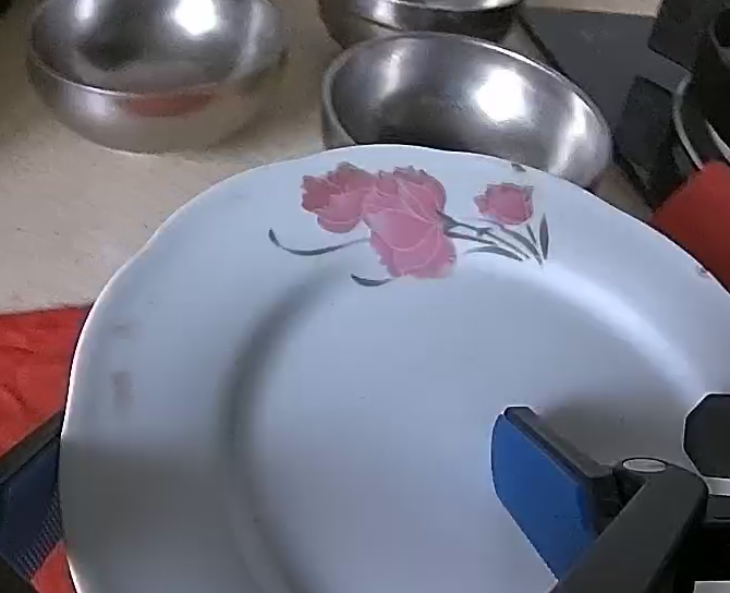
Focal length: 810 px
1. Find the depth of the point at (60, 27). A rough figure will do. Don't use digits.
Thirty-three centimetres
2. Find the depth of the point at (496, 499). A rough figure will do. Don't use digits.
Fifteen centimetres
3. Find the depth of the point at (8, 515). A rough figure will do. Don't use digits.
Ten centimetres
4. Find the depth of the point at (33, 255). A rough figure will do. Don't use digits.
Thirty centimetres
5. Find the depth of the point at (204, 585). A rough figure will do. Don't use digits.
Twelve centimetres
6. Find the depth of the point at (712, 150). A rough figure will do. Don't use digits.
Thirty-eight centimetres
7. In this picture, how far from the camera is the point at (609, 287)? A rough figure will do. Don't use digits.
Nineteen centimetres
